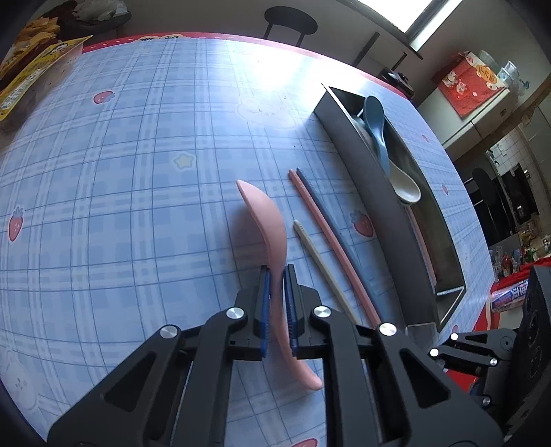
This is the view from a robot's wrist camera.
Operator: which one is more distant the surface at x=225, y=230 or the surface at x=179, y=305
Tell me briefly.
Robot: The surface at x=225, y=230 sits farther back.
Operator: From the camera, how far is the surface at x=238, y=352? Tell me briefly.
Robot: 64 millimeters.
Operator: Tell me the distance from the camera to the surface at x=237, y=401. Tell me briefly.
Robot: Roughly 96 millimeters from the viewpoint.
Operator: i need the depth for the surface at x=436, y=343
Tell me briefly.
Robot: Estimated at 169 millimeters.
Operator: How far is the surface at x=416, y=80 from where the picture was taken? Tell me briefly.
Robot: 1214 millimeters, roughly.
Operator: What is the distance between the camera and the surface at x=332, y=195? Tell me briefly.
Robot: Roughly 190 millimeters.
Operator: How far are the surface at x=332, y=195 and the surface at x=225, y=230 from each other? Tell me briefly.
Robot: Around 104 millimeters, point to point.
